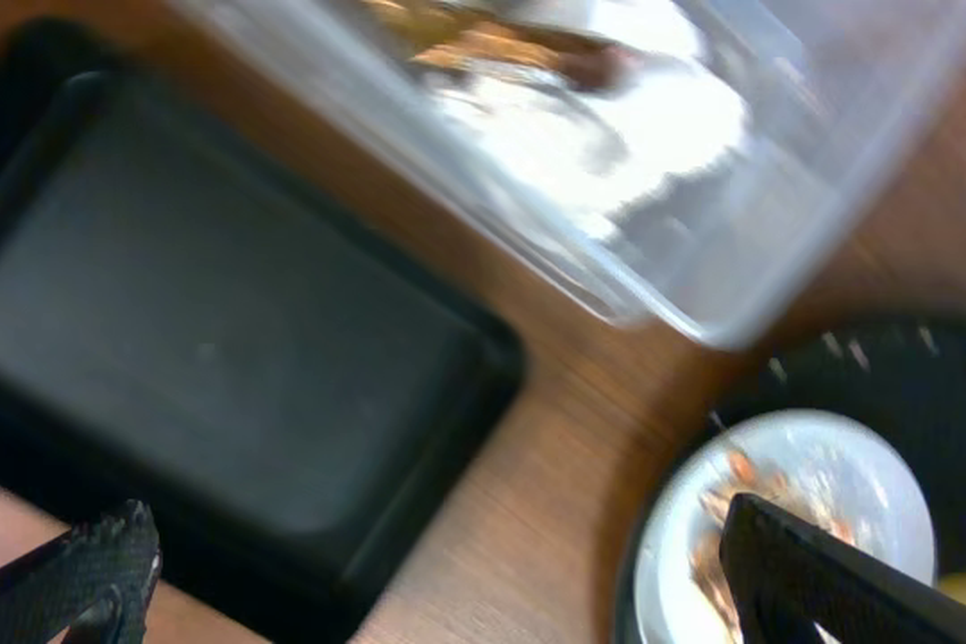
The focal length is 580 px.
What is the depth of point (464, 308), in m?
0.301
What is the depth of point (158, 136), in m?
0.282
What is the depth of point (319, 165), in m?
0.296
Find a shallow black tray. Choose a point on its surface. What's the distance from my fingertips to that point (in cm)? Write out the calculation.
Where the fingertips would meet: pixel (439, 529), depth ≈ 9.5 cm
Shallow black tray: pixel (160, 338), depth ≈ 29.0 cm
Ahead = object depth − fingertip depth = 29.0 − 9.5 = 19.5 cm
Right of the fingertips ≈ -14.2 cm
Down from the fingertips ≈ -2.6 cm
Straight-line distance = √(ahead² + right² + down²) = √(19.5² + (-14.2)² + (-2.6)²) = 24.3 cm
